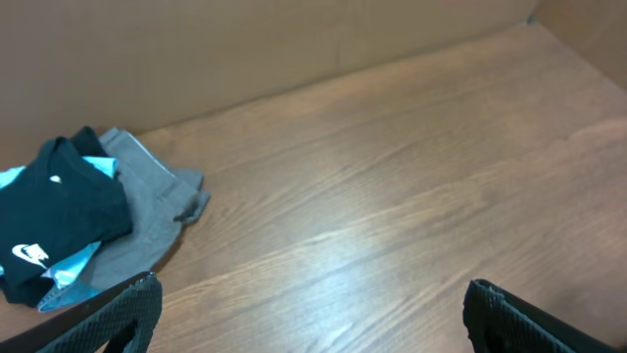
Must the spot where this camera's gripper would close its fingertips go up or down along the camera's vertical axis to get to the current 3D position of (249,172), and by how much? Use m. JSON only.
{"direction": "up", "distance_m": 0.044}

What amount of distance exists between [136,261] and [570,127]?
0.98 meters

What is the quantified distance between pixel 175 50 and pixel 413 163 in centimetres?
53.2

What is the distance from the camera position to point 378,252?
598 millimetres

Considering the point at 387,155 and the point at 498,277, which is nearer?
the point at 498,277

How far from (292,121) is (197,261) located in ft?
1.22

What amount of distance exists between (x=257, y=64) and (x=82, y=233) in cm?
45.8

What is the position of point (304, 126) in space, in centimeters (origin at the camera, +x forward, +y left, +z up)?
(74.4, 2.4, 11.9)

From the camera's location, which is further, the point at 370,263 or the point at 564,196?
the point at 564,196

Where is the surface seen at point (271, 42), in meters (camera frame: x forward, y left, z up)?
(0.667, 0.090, 0.282)

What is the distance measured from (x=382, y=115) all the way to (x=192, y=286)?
0.55 m

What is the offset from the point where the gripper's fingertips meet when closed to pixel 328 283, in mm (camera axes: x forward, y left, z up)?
(472, -26, -157)

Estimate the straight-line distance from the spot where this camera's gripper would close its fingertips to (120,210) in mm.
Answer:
481

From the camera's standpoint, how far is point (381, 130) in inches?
29.27

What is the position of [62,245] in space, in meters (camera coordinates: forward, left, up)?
(0.440, 0.353, -0.096)

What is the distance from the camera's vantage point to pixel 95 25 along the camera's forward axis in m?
0.50

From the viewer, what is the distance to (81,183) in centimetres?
47.6

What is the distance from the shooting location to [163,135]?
28.30 inches

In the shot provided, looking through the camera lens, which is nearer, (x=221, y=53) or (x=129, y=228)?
(x=129, y=228)

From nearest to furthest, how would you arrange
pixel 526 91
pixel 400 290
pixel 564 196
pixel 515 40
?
pixel 400 290, pixel 564 196, pixel 526 91, pixel 515 40

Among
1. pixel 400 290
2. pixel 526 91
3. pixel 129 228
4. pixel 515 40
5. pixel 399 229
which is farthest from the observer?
pixel 515 40

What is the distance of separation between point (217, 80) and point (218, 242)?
0.35 metres

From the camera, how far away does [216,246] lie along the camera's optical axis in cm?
59.4

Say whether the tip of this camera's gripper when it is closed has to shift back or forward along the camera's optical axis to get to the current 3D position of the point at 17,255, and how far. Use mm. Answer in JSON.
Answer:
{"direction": "forward", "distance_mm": 318}

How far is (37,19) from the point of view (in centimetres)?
46.1

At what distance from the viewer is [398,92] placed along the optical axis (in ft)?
2.65

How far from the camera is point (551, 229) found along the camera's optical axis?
631 millimetres
